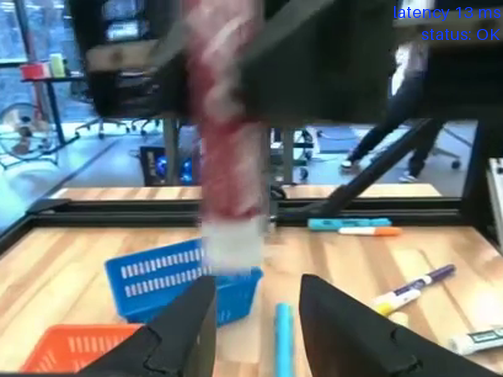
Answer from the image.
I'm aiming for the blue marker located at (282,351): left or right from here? Right.
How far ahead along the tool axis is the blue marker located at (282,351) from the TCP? 8.6 inches.
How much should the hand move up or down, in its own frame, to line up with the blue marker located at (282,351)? Down 7.3 inches.
